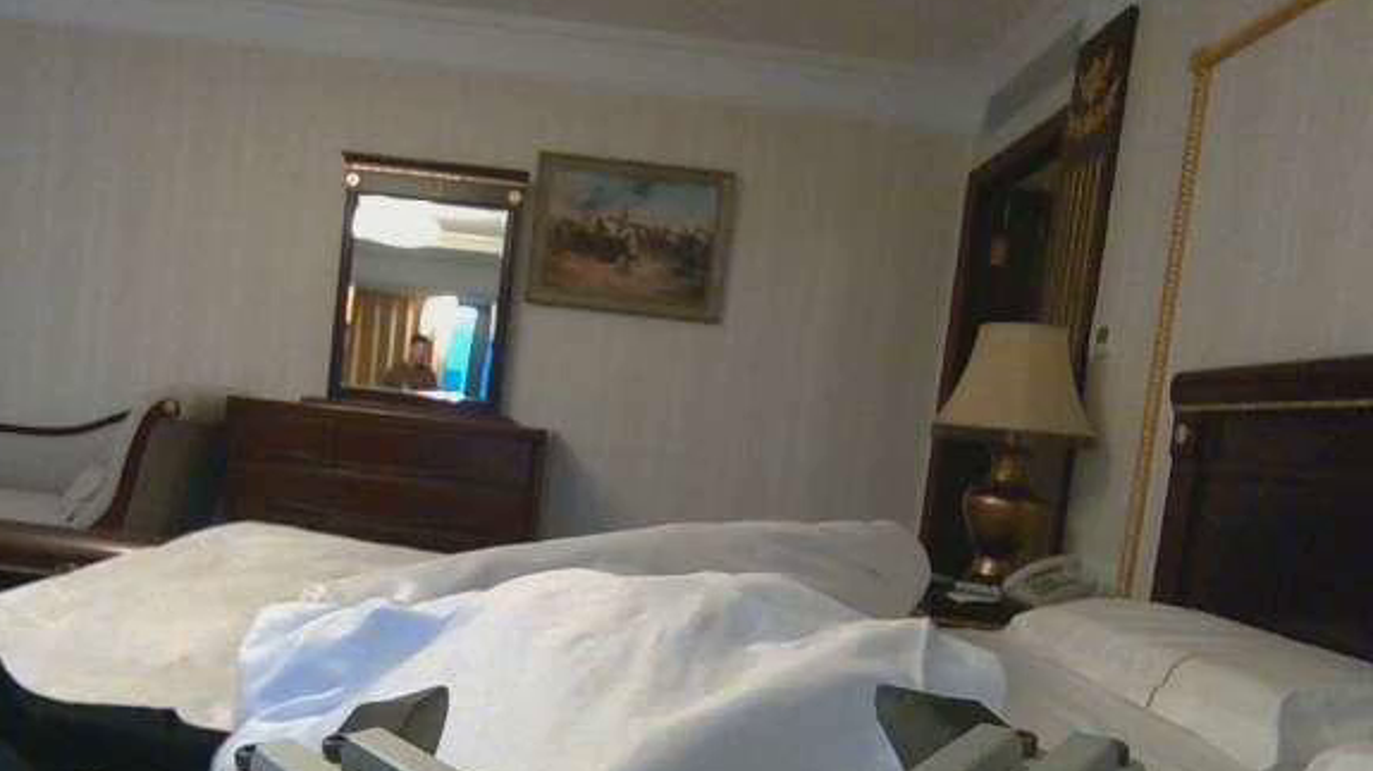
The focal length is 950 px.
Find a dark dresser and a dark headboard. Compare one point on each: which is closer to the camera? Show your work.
Dark dresser: pixel (395, 476), depth ~ 334.7 cm
Dark headboard: pixel (1269, 500), depth ~ 182.2 cm
Depths: 182.2 < 334.7
Closer to the camera: dark headboard
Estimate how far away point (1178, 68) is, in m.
2.37
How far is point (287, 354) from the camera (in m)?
3.81
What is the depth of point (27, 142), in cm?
374.4
